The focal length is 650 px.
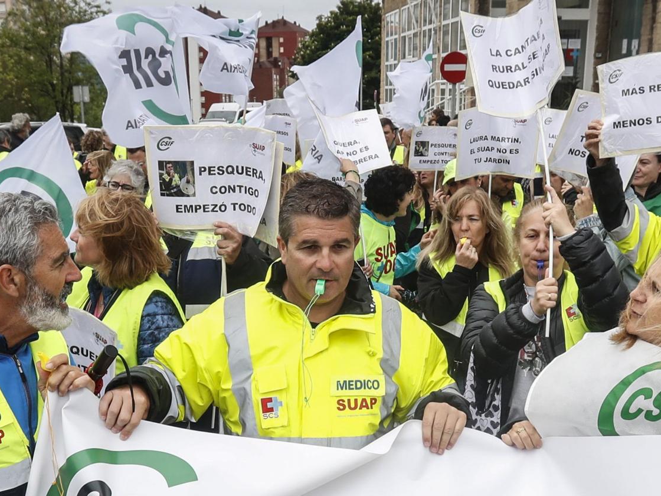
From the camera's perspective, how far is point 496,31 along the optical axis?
13.7 feet

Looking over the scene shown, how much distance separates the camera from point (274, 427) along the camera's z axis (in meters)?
2.15

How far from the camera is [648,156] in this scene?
15.5 ft

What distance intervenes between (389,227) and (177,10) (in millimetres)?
2676

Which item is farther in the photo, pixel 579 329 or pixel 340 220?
pixel 579 329

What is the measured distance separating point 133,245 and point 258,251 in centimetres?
87

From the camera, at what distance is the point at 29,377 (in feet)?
7.30

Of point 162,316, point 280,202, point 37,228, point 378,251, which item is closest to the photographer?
point 37,228

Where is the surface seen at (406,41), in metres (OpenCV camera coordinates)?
(3.89, -10.53, 33.31)

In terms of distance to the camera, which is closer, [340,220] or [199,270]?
[340,220]

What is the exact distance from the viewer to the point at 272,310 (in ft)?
7.52

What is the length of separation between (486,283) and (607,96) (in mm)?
1622

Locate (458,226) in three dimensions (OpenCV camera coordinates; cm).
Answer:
(80, -14, 412)

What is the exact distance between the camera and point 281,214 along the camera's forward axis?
245 cm

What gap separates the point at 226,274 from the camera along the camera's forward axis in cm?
368

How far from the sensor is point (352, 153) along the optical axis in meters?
6.21

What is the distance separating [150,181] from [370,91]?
4683 centimetres

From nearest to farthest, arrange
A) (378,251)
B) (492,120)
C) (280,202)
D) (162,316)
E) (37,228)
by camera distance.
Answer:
(37,228) < (162,316) < (280,202) < (378,251) < (492,120)

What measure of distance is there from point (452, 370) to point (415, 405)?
1.66m

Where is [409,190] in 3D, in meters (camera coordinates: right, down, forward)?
(0.64, -0.47, 5.29)

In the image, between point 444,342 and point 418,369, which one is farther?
point 444,342

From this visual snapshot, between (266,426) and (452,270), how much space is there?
1.93 meters

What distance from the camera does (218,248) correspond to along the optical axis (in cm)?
346
